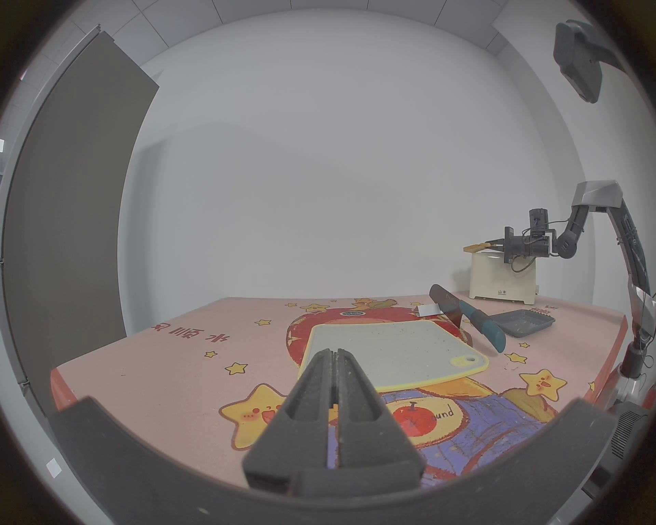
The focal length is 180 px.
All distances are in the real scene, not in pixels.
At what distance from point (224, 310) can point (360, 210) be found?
54.6cm

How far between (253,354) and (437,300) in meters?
0.413

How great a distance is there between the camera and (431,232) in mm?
620

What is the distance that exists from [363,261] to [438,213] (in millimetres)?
365

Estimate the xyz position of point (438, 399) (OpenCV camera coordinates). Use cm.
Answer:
(11.4, 14.1, 13.4)

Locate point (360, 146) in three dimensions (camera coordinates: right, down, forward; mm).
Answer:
(128, -449, 612)

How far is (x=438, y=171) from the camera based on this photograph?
0.616 m

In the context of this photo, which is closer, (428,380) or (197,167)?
(428,380)

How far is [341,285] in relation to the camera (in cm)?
61.8

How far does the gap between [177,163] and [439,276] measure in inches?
49.22

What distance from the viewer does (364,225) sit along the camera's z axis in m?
0.618

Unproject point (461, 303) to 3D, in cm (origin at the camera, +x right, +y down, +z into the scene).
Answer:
(25.0, 7.8, 28.0)

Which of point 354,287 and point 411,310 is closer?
point 411,310

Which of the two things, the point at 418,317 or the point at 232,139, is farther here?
the point at 232,139

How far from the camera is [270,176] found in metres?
0.613

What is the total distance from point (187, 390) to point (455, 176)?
99.4 centimetres

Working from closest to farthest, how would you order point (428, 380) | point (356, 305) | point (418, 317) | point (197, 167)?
point (428, 380)
point (418, 317)
point (356, 305)
point (197, 167)

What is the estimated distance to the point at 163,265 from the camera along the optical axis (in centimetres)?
61.1

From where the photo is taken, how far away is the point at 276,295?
0.617 meters

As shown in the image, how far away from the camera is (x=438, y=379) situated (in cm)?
16.3

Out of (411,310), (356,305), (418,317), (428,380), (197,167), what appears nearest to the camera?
(428,380)

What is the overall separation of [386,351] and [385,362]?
31mm

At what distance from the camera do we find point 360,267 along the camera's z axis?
0.619m
